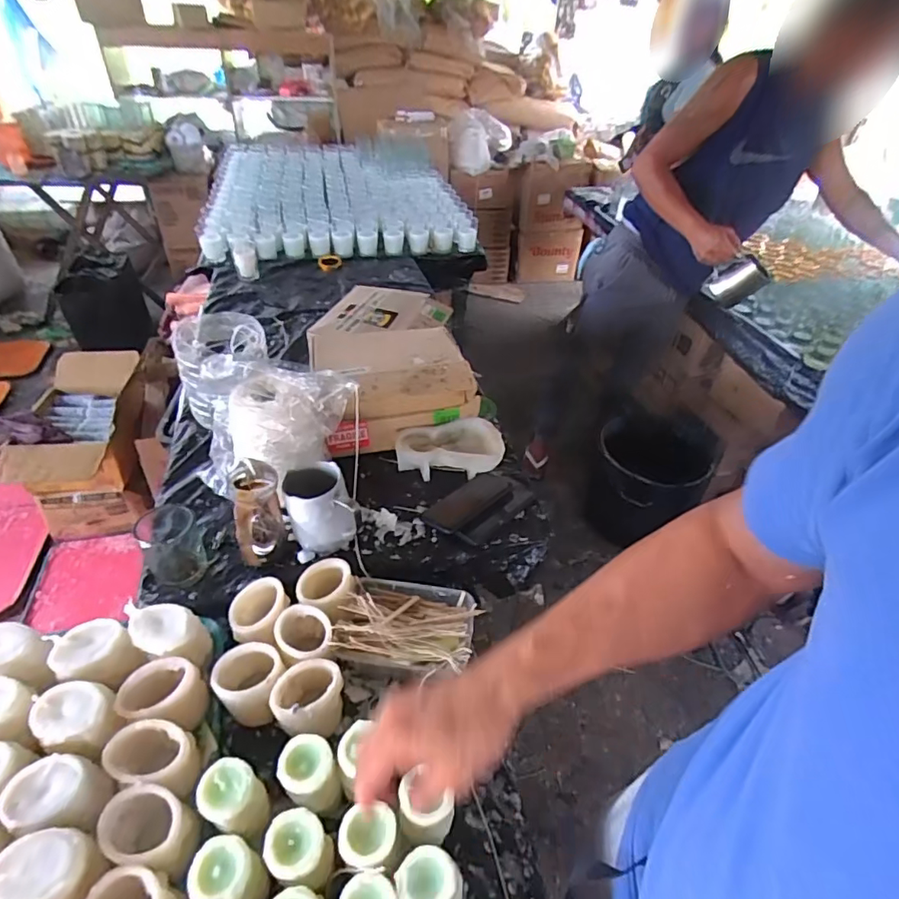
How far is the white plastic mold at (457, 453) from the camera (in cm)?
92.1
